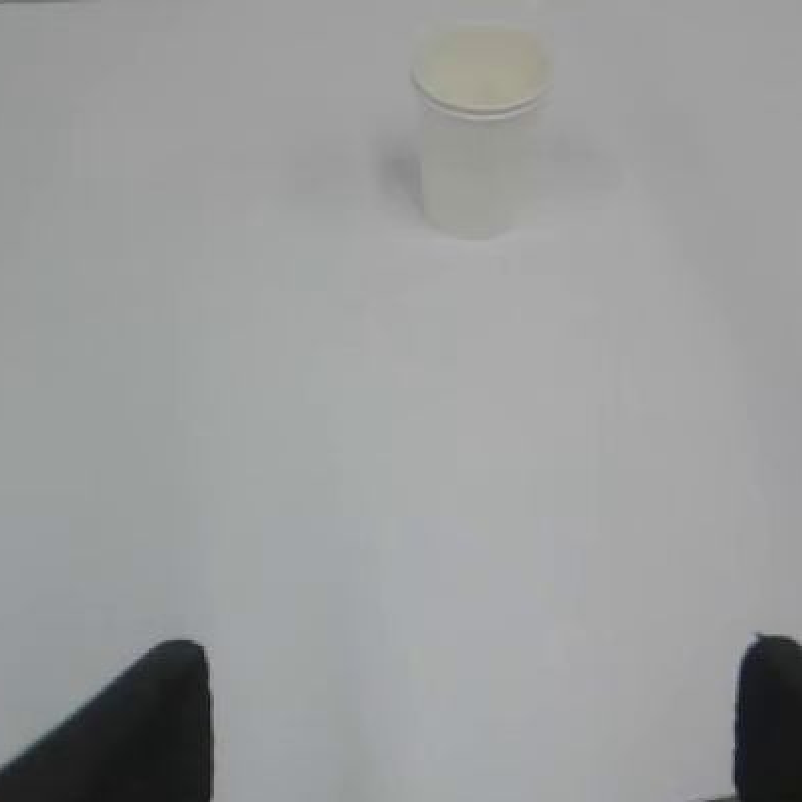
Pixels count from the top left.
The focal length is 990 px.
**aim check on the paper cup at (477, 126), tolerance 2 centimeters**
No.

**Would a 20 centimeters advance of the TCP along its approach vector fall short of the paper cup at (477, 126)?**
Yes.

